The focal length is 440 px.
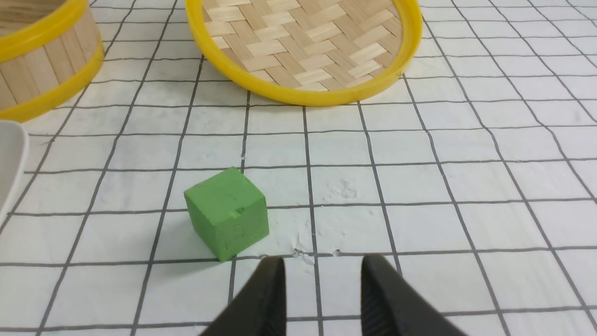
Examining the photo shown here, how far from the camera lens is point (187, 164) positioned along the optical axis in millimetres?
326

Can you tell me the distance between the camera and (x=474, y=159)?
1.075 feet

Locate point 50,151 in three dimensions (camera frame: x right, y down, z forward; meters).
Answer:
(-0.187, -0.013, 0.338)

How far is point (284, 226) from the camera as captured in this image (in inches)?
11.07

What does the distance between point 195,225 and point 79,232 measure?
7.5 centimetres

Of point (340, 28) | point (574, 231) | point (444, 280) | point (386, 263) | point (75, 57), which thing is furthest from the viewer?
point (340, 28)

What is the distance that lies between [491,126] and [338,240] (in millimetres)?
176

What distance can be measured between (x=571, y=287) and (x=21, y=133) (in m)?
0.361

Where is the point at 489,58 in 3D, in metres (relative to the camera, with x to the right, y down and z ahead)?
(0.190, -0.109, 0.442)

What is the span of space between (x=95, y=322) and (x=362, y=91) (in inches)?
10.45

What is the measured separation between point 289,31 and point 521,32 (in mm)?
256

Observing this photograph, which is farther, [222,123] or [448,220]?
[222,123]

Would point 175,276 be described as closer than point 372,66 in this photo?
Yes

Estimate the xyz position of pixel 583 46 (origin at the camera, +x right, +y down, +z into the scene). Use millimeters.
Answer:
(297, -127, 461)

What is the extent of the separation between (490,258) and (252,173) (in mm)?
165

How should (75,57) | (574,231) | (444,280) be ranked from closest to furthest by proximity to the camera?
(444,280), (574,231), (75,57)

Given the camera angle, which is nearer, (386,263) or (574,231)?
(386,263)

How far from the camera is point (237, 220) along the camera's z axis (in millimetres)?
246

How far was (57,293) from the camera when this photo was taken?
0.807ft

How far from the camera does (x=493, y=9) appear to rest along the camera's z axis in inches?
20.92

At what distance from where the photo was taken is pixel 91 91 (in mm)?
399

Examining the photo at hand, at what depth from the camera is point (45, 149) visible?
34.0cm

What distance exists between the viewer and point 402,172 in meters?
0.318
